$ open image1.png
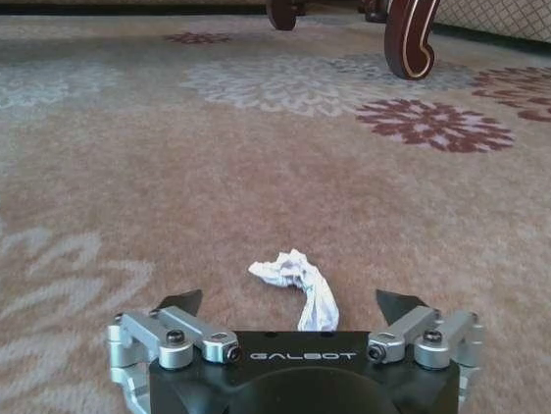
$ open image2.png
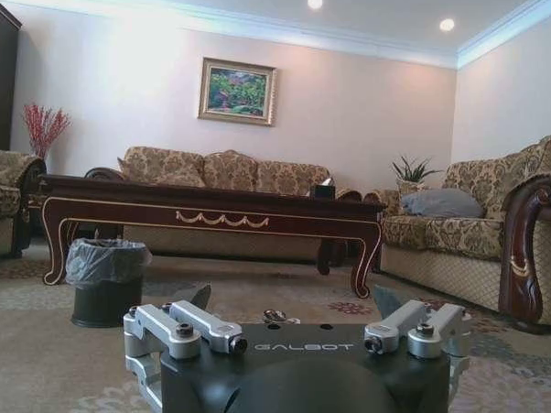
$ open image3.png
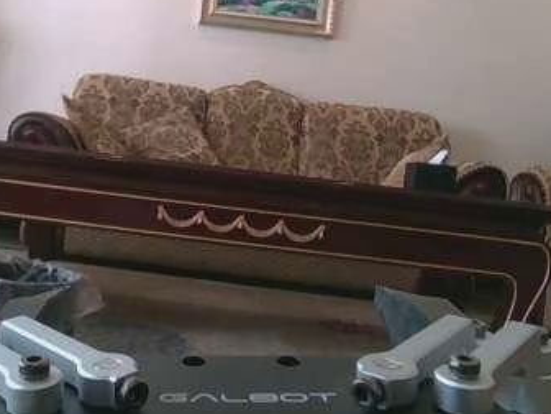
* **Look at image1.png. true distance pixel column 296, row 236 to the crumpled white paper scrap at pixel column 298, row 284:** 6 centimeters
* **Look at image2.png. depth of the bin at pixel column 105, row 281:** 114 centimeters
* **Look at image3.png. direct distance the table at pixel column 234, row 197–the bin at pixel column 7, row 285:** 76 centimeters
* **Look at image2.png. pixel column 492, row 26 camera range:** 369 centimeters
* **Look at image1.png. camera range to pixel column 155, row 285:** 25 centimeters
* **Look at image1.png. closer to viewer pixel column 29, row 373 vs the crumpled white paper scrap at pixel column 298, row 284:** Pixel column 29, row 373
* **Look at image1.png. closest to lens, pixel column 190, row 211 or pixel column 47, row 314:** Pixel column 47, row 314
